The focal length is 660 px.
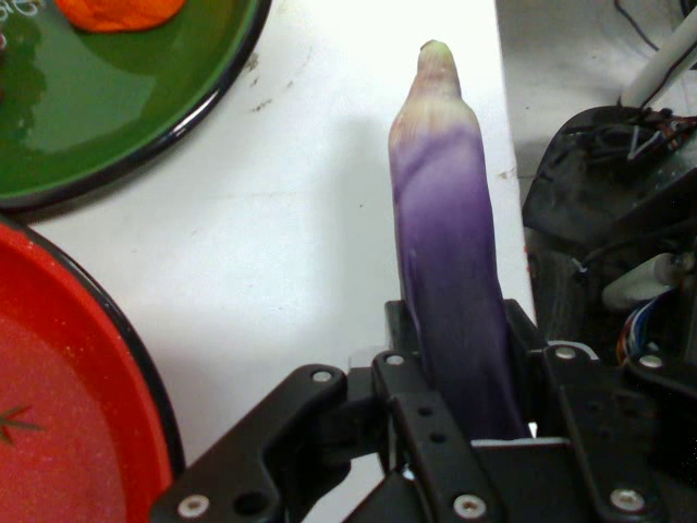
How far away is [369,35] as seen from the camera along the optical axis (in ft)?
0.95

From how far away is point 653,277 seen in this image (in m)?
0.59

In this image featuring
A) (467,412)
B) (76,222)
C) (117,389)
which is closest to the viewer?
(467,412)

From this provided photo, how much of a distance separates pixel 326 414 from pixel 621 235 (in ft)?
1.91

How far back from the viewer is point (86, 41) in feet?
0.91

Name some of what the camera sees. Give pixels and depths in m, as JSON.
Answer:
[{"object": "red plate", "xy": [65, 414], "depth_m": 0.243}, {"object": "eggplant", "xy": [447, 241], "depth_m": 0.177}, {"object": "green plate", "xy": [132, 109], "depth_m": 0.270}]

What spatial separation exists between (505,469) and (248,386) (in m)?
0.15

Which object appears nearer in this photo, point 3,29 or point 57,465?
point 57,465

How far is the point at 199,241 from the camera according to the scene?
26.3cm

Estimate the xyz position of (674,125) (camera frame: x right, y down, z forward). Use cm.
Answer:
(32.0, -13.3, 65.3)

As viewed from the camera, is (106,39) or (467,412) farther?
(106,39)

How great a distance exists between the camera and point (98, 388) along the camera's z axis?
241 mm

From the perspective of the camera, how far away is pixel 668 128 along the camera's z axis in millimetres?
654

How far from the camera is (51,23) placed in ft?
0.92

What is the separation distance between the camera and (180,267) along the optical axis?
0.855 ft

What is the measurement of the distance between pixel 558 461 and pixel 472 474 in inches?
0.86

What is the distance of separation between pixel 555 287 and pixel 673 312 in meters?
0.12

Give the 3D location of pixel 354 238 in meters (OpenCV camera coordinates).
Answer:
(0.002, -0.009, 0.265)
